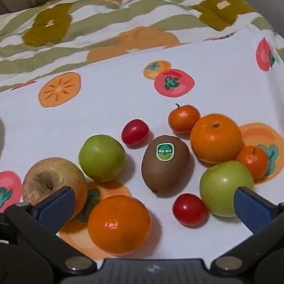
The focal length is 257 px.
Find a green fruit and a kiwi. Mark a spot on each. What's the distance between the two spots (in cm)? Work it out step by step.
Green fruit: pixel (101, 158), depth ≈ 26.6 cm
Kiwi: pixel (165, 168), depth ≈ 25.7 cm
Gap across the image ≈ 6.8 cm
Depth gap = 26.6 − 25.7 = 0.9 cm
Distance = √(gap across the image² + depth gap²) = √(6.8² + 0.9²) = 6.9 cm
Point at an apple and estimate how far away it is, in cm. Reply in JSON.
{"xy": [52, 180], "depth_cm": 24.1}
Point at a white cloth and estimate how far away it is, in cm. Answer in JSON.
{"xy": [217, 55], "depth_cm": 40.6}
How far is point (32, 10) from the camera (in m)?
1.03
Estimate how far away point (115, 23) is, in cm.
82.9
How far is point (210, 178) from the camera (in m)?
0.23
